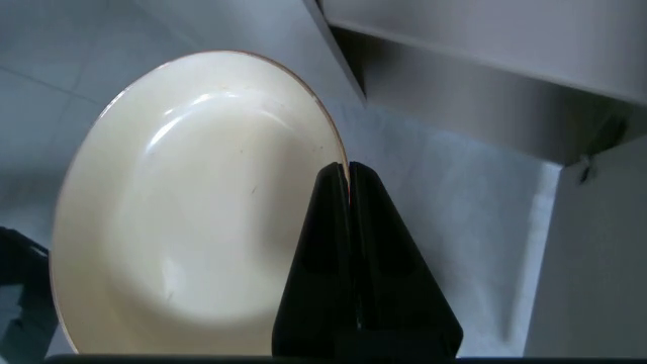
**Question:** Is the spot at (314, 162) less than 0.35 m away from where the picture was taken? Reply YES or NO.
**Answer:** YES

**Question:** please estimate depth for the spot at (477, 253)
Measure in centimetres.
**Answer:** 72.4 cm

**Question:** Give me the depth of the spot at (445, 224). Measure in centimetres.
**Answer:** 75.2 cm

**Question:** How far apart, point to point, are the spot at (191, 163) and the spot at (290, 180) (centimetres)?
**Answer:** 5.8 cm

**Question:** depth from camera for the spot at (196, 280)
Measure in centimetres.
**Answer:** 16.1 cm

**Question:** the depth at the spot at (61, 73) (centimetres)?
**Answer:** 59.0 cm

